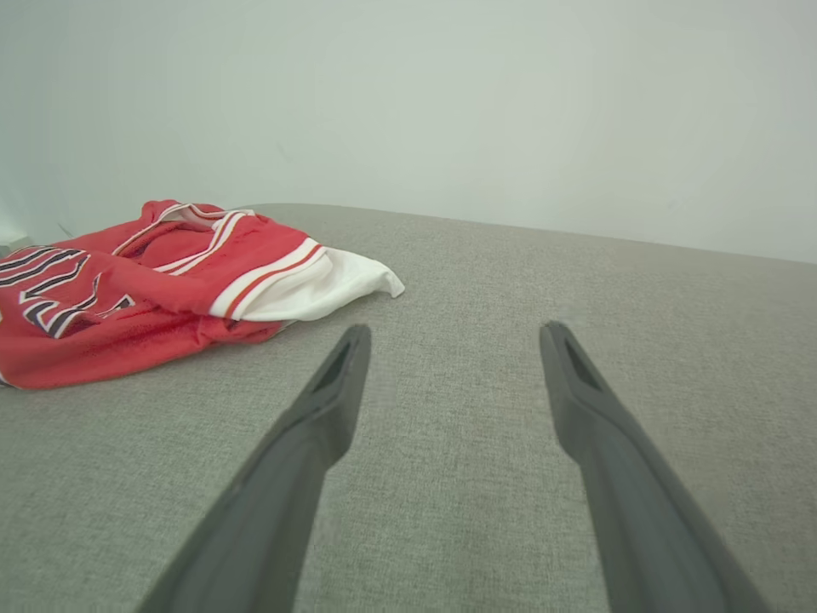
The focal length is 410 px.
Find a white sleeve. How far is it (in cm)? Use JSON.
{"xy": [300, 295], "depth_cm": 27.0}
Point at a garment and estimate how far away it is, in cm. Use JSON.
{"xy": [119, 292], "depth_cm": 26.3}
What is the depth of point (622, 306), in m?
0.323
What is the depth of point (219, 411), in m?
0.224
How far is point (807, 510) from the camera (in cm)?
19.6
